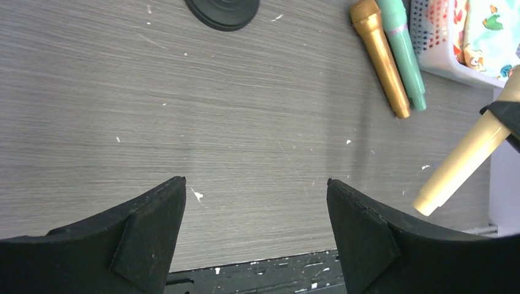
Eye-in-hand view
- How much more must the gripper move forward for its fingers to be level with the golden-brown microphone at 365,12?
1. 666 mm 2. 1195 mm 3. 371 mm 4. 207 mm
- 3.
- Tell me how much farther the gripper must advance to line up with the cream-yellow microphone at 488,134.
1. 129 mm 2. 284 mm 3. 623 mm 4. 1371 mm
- 1.
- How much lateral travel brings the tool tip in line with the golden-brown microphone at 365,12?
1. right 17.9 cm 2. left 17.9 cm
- 1.
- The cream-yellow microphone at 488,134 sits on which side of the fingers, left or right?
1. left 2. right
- 2.
